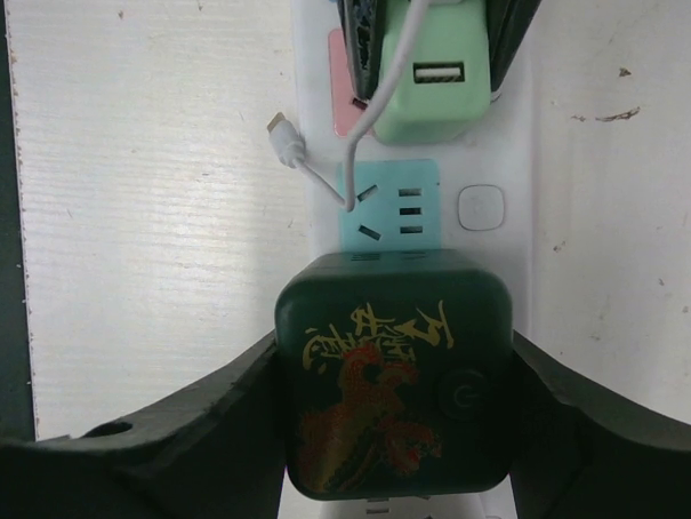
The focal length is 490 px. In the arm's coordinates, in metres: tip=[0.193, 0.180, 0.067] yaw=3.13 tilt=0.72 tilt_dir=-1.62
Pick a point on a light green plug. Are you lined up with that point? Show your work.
Light green plug: pixel (440, 97)
Going straight down, the gripper lands at: (398, 337)
Gap right in the picture: about 0.010 m
Gap up in the picture: about 0.065 m
Picture right, in the arm's axes = (cos(yaw), sin(yaw)) = (cos(3.13), sin(3.13)) = (-1.000, 0.012)
Picture up, in the arm's axes = (-sin(yaw), cos(yaw)) = (-0.012, -1.000)
Move = gap right * picture right + gap up * picture up = 0.010 * (-1.000, 0.012) + 0.065 * (-0.012, -1.000) = (-0.011, -0.065) m
Goal = tip + move = (0.193, 0.180) + (-0.011, -0.065) = (0.182, 0.115) m
Distance to move = sqrt((-0.011)^2 + (-0.065)^2) = 0.066 m
Lined up (within 0.02 m)? 0.066 >= 0.02, so no
